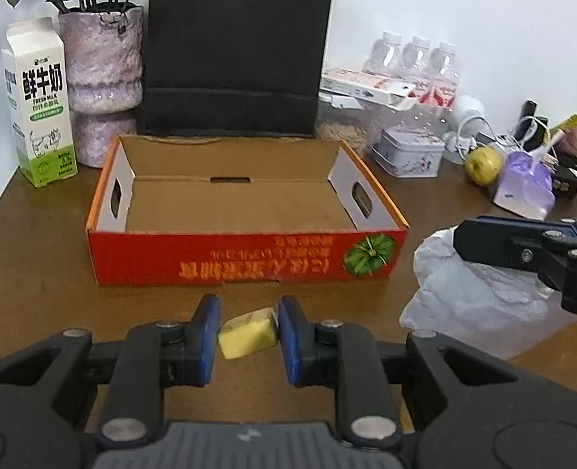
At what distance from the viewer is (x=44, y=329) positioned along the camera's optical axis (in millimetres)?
348

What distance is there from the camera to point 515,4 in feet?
2.283

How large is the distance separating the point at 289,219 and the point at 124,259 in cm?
23.7

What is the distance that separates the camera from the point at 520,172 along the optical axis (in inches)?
25.01

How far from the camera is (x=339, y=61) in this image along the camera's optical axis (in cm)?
70.7

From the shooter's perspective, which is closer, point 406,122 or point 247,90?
point 247,90

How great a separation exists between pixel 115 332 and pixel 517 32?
91.0cm

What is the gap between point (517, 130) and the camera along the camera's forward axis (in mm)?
852

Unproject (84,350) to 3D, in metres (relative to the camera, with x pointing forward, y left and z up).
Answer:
(0.084, 0.044, -0.026)

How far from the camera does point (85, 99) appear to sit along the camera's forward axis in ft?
1.704

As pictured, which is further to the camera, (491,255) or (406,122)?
(406,122)

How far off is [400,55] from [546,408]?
29.90 inches

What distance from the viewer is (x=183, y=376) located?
3.67 inches

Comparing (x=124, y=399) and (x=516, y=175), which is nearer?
(x=124, y=399)

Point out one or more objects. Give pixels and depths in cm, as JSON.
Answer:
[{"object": "empty red cardboard box", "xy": [246, 265], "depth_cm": 42.6}, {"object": "yellow block", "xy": [247, 333], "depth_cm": 13.4}]

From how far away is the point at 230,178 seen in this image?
618 mm

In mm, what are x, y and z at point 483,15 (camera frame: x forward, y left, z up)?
(701, -398, 422)

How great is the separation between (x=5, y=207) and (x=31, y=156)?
8.1 cm
